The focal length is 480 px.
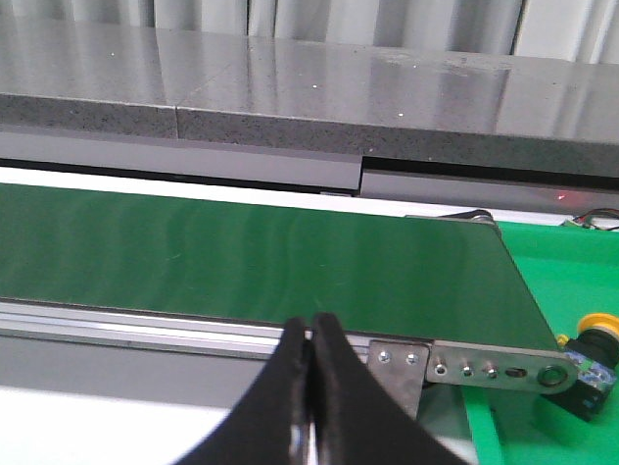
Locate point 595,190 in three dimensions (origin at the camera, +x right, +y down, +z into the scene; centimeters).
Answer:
(33.5, -4.9, 57.2)

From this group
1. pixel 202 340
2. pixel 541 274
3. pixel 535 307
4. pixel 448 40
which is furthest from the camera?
pixel 448 40

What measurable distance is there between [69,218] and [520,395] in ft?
1.143

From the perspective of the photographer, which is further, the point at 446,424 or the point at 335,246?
the point at 335,246

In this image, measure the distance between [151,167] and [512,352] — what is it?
1.535ft

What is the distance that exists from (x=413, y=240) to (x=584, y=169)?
294 millimetres

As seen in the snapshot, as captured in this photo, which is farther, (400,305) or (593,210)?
(593,210)

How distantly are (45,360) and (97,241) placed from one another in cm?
8.7

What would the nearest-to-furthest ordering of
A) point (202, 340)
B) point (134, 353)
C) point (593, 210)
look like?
1. point (202, 340)
2. point (134, 353)
3. point (593, 210)

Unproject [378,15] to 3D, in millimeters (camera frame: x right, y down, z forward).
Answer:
(148, -466, 1032)

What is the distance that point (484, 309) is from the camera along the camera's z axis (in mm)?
300

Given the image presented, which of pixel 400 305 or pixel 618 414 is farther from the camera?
pixel 618 414

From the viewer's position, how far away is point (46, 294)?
0.944 ft

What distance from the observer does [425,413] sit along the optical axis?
1.034ft

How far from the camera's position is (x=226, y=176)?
59.4 centimetres

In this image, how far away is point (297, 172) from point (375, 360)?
345 millimetres

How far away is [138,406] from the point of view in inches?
12.13

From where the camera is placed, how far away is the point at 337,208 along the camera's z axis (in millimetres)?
558

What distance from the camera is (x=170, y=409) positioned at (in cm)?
30.8

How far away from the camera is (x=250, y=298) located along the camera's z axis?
29.6 cm

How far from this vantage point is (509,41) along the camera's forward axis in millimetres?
1051

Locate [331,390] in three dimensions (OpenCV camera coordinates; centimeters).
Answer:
(0.4, 2.6, 8.1)

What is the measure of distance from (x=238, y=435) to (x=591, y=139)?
1.892 feet
